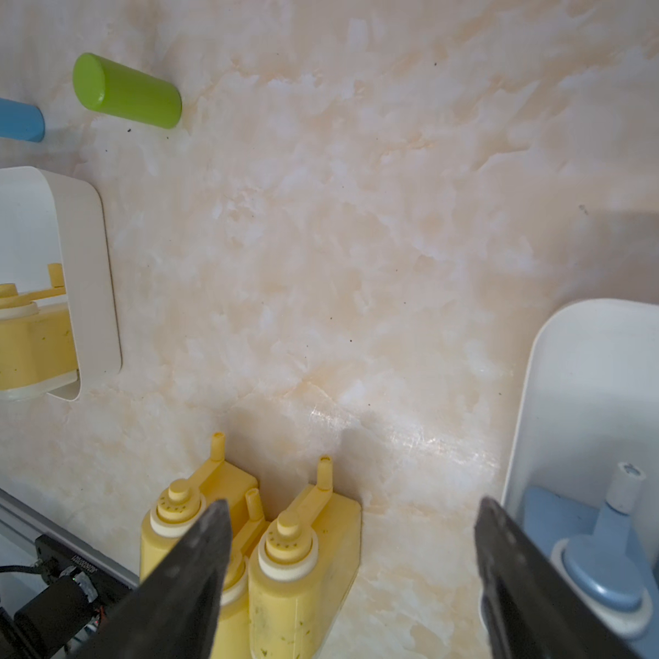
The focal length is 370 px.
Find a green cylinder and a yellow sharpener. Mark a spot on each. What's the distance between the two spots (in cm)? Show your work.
Green cylinder: at (117, 90), depth ≈ 22.7 cm
Yellow sharpener: at (22, 333), depth ≈ 28.4 cm
Offset across the image ≈ 18.0 cm
Depth offset = 28.4 - 22.7 = 5.7 cm
Straight-line distance = √(offset across the image² + depth offset²) = √(18.0² + 5.7²) = 18.9 cm
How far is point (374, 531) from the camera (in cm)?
26.9
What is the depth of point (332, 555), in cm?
22.6
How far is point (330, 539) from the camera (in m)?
0.233
